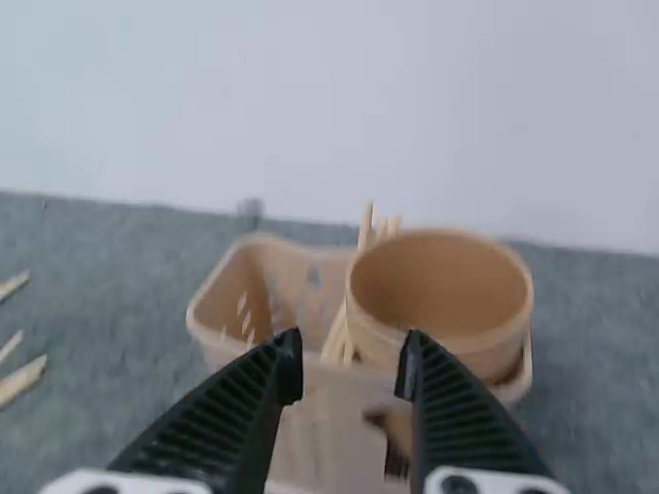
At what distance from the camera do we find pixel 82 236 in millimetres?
483

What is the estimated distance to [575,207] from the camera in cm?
49.4

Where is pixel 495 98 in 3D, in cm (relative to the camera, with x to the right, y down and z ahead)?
(14.6, -14.0, 43.6)

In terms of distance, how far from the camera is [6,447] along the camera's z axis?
1.019 ft

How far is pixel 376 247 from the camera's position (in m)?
0.221

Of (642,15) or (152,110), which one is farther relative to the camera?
(152,110)

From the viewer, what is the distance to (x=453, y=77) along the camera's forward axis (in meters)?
0.431

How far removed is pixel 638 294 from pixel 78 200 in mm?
588

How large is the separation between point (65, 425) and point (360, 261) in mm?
257

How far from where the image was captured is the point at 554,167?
0.470 metres

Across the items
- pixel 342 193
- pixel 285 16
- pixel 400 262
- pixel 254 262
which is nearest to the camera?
pixel 400 262

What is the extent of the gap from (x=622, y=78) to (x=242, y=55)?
13.64 inches

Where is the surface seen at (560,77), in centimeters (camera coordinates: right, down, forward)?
(19.7, -15.1, 41.6)

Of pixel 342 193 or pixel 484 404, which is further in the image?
pixel 342 193

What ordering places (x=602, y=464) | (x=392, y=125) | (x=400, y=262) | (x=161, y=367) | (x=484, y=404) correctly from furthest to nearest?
(x=392, y=125) → (x=161, y=367) → (x=602, y=464) → (x=400, y=262) → (x=484, y=404)

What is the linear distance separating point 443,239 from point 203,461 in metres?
0.171

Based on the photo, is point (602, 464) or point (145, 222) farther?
point (145, 222)

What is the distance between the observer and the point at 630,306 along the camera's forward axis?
0.410 m

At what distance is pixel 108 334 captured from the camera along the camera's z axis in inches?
15.15

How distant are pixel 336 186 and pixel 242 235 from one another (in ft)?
0.392

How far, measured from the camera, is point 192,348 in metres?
0.375

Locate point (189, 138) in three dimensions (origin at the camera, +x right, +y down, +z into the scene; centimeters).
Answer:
(-16.7, -12.1, 51.8)

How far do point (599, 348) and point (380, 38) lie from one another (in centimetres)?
32.4
